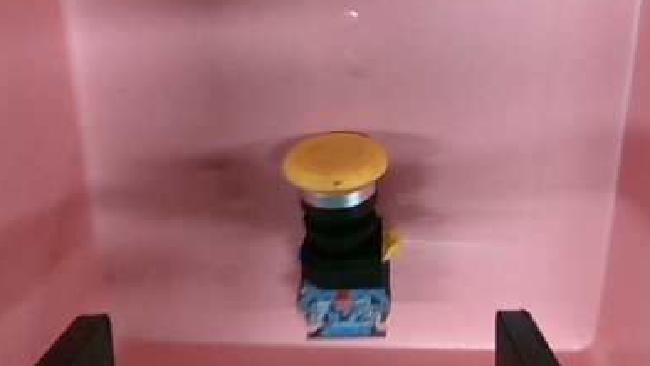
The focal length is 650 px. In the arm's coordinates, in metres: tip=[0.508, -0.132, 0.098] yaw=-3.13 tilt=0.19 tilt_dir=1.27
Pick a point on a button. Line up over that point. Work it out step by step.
Button: pixel (336, 227)
Where the gripper would land: (327, 198)
Offset right in the picture ≈ 0.003 m
Offset up in the picture ≈ -0.013 m
Picture right, in the arm's axes = (cos(yaw), sin(yaw)) = (cos(-3.13), sin(-3.13)) = (-1.000, -0.012)
Picture up, in the arm's axes = (-sin(yaw), cos(yaw)) = (0.012, -1.000)
Move = offset right × picture right + offset up × picture up = 0.003 × (-1.000, -0.012) + (-0.013) × (0.012, -1.000) = (-0.003, 0.013) m
Target = tip + move = (0.508, -0.132) + (-0.003, 0.013) = (0.505, -0.119) m
Length of the move = √((-0.003)² + 0.013²) = 0.013 m
Lined up to begin with (within 0.02 m)? 0.013 < 0.02, so yes
